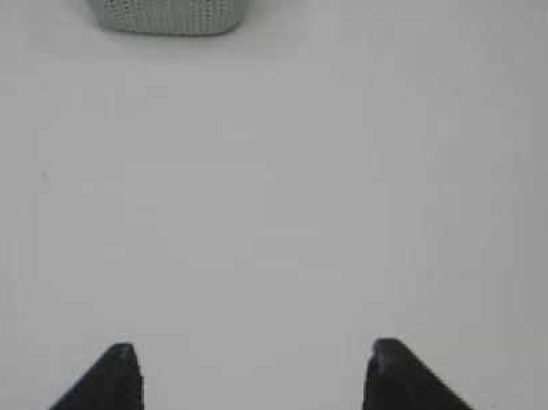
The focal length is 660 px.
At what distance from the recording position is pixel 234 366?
0.36 m

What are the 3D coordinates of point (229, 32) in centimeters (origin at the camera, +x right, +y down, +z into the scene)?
(-3.6, -14.0, 53.9)

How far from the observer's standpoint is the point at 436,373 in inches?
14.18

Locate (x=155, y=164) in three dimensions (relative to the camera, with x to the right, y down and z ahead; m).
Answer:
(-0.080, -0.027, 0.445)

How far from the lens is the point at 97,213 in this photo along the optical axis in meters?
0.42

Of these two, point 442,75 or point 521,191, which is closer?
point 521,191

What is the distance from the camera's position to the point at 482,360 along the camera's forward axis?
1.200ft

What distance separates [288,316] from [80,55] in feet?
0.90

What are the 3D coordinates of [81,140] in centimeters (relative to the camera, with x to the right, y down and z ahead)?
(-13.3, -4.5, 45.5)

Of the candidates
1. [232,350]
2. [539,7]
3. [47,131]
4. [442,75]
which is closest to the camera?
[232,350]

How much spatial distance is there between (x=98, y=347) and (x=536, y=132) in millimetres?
334

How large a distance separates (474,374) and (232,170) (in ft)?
0.65

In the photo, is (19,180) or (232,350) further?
(19,180)

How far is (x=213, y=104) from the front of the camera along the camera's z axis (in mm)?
485

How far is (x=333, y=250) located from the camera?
40.7cm

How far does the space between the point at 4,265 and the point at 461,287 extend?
10.67 inches

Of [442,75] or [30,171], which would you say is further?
[442,75]

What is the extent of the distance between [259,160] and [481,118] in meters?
0.17

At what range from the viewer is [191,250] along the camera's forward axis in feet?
1.32

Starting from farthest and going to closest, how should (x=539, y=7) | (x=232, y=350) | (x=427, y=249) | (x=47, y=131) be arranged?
(x=539, y=7) > (x=47, y=131) > (x=427, y=249) > (x=232, y=350)

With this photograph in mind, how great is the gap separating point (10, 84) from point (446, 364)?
0.36 m

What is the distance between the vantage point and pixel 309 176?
1.457ft

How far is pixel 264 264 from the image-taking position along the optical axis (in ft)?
1.31
